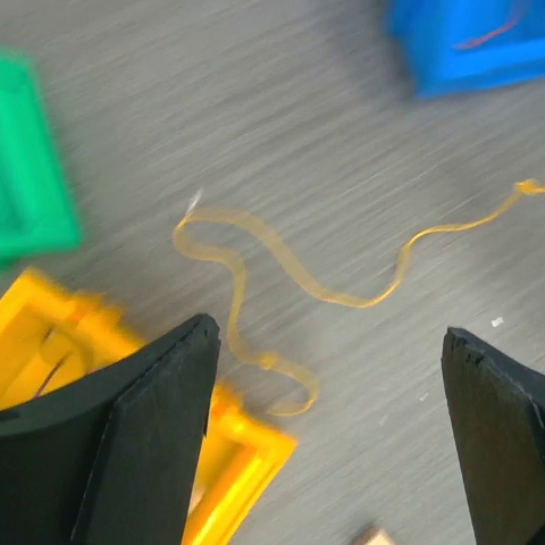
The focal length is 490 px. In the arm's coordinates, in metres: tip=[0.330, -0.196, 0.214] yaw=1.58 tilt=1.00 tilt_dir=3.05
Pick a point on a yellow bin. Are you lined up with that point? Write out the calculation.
Yellow bin: at (49, 335)
Spot straight below the gripper: (285, 334)
Gap right in the image ≈ -0.150 m
Gap up in the image ≈ -0.002 m
Image right, in the arm's axes = (cos(yaw), sin(yaw)) = (cos(1.58), sin(1.58)) = (-0.009, 1.000)
Image up, in the arm's axes = (-sin(yaw), cos(yaw)) = (-1.000, -0.009)
Move = gap right * image right + gap up * image up = -0.150 * (-0.009, 1.000) + (-0.002) * (-1.000, -0.009) = (0.003, -0.150) m
Target = tip + move = (0.330, -0.196) + (0.003, -0.150) = (0.333, -0.346) m
Length of the move = sqrt(0.003^2 + (-0.150)^2) = 0.150 m
Lined up (within 0.02 m)? 0.150 >= 0.02, so no
